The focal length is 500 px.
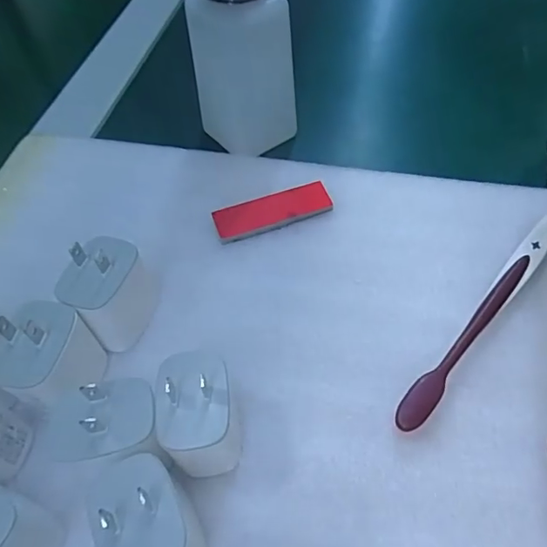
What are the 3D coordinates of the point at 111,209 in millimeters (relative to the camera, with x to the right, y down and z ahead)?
(-104, -42, 327)

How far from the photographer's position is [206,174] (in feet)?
1.118

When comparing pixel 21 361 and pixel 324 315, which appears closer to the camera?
pixel 21 361

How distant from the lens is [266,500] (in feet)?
0.756

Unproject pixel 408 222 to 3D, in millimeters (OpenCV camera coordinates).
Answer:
(85, -33, 314)

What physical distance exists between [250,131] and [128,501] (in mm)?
258

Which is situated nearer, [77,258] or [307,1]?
[77,258]

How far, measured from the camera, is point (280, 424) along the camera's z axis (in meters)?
0.247

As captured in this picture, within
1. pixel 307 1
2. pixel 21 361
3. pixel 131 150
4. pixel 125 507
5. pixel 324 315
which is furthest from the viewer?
pixel 307 1

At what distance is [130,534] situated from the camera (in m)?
0.183

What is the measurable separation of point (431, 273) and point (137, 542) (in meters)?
0.202

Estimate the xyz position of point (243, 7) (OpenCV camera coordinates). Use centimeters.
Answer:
(-1.7, -15.2, 28.1)

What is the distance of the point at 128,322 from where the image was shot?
280 millimetres

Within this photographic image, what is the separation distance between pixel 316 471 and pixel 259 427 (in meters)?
0.033

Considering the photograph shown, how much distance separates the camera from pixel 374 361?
26.4 centimetres

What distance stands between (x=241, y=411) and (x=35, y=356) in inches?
3.80

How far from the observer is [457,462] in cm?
23.3

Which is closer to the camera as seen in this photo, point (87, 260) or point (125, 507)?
point (125, 507)

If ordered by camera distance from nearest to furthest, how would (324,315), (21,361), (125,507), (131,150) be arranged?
(125,507), (21,361), (324,315), (131,150)

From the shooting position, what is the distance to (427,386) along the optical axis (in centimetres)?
23.9

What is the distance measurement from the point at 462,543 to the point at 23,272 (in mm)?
273

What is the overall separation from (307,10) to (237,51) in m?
0.409

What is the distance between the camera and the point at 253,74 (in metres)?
0.326
